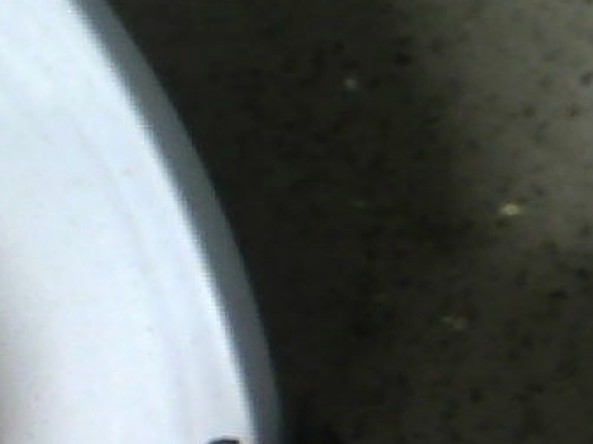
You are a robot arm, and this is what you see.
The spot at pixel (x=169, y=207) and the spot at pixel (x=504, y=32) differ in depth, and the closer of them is the spot at pixel (x=169, y=207).
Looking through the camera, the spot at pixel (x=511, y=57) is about 13.2 cm away.
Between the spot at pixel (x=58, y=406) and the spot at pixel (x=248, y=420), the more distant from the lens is the spot at pixel (x=58, y=406).
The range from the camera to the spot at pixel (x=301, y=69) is 15.1 cm.
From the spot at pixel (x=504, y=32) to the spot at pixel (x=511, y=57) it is 0.4 cm.
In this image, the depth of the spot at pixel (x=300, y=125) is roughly 15.3 cm.
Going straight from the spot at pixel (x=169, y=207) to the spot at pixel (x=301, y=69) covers 6.0 cm.
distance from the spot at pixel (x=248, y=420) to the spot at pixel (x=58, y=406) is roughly 5.9 cm
